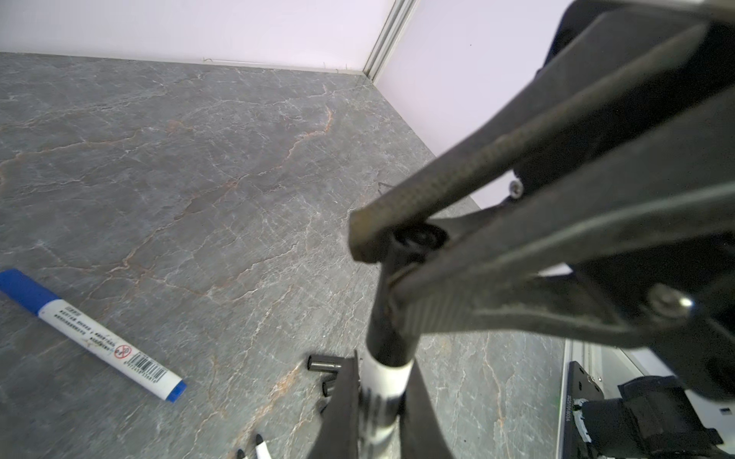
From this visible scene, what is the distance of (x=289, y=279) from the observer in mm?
280

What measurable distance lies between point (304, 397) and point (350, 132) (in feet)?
1.321

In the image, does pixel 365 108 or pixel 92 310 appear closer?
pixel 92 310

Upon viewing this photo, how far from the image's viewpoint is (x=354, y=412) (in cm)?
6.8

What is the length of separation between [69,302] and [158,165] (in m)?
0.140

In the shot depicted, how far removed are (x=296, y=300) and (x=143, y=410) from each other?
5.13 inches

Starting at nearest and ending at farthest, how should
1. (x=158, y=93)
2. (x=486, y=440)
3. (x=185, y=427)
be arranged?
(x=185, y=427) → (x=486, y=440) → (x=158, y=93)

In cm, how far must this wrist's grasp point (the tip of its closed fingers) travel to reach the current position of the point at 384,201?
6.9

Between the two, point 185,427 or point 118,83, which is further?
point 118,83

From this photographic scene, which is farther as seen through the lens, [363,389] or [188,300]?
[188,300]

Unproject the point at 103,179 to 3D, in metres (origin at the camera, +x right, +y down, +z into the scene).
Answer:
(-0.250, -0.040, 0.240)

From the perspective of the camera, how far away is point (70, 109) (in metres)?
0.257

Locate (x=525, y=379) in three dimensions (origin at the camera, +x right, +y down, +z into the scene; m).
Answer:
(0.225, 0.212, 0.380)

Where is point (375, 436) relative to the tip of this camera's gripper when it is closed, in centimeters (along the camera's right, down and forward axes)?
(0.1, 0.2, -2.4)

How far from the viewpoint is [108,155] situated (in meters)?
0.253

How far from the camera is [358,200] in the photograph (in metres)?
0.402

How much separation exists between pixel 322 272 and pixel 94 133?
0.861ft

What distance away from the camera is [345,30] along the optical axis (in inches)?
22.52

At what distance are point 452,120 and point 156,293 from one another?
2.080 feet

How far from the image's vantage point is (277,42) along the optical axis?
47.4 cm

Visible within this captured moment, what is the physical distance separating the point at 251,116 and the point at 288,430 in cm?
36.8

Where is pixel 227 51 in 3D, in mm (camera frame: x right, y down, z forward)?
(-237, -266, 422)

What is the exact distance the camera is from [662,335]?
0.064m

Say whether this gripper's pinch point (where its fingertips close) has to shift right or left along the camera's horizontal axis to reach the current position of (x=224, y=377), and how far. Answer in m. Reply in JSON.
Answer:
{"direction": "left", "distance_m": 0.119}

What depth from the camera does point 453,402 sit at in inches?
11.85

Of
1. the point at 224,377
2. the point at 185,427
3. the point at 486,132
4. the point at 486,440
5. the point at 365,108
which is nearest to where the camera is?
the point at 486,132

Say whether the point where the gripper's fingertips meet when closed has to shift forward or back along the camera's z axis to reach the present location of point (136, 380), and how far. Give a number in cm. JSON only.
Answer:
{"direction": "forward", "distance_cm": 8.4}
